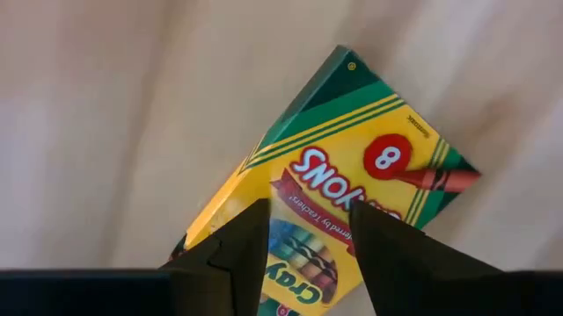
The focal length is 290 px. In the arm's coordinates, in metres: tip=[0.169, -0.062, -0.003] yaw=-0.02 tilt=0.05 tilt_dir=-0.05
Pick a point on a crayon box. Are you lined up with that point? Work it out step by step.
Crayon box: at (353, 167)
Where the gripper would land: (310, 210)
Error right in the image: about 0.013 m
Error up in the image: about 0.020 m
Image right, in the arm's axes = (cos(yaw), sin(yaw)) = (cos(-0.02), sin(-0.02)) = (1.000, -0.020)
Image up, in the arm's axes = (-sin(yaw), cos(yaw)) = (0.020, 1.000)
Move = error right * image right + error up * image up = 0.013 * (1.000, -0.020) + 0.020 * (0.020, 1.000) = (0.013, 0.020) m
Goal = tip + move = (0.169, -0.062) + (0.013, 0.020) = (0.182, -0.042) m
Distance to move = sqrt(0.013^2 + 0.020^2) = 0.024 m
Lined up (within 0.02 m)? 0.024 >= 0.02, so no
